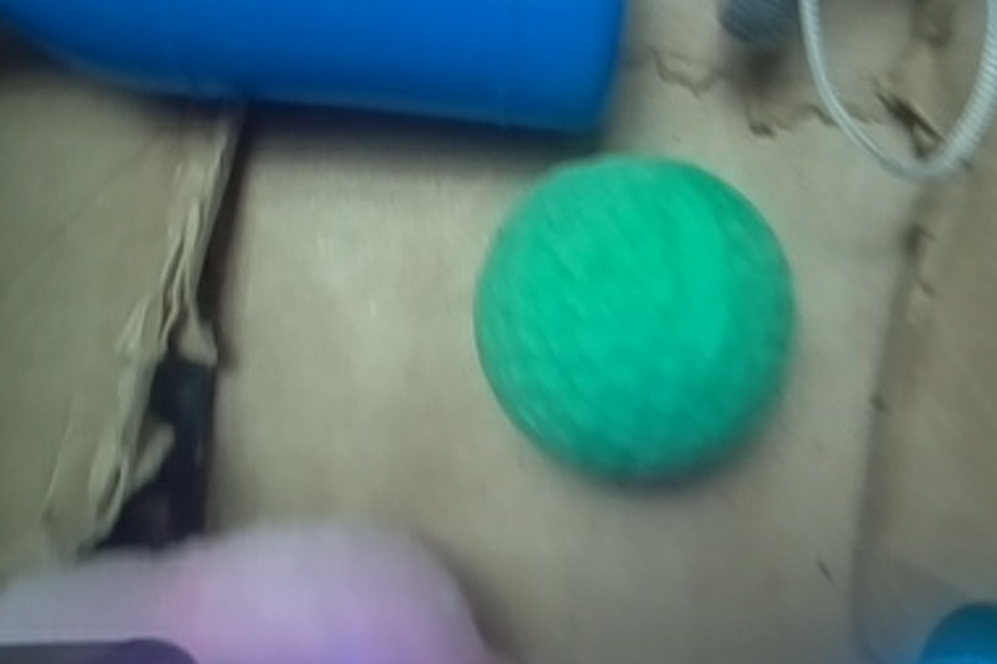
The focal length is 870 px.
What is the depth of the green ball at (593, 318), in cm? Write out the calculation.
Real size: about 4.1 cm
Endpoints: (473, 318), (793, 318)
Size in the image = 793 - 473 = 320 px
Distance from the camera = focal length * real size / size in the image = 870 * 4.1 / 320 = 11.1 cm
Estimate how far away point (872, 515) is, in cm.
12.9
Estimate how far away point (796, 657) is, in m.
0.128
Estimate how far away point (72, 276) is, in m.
0.135
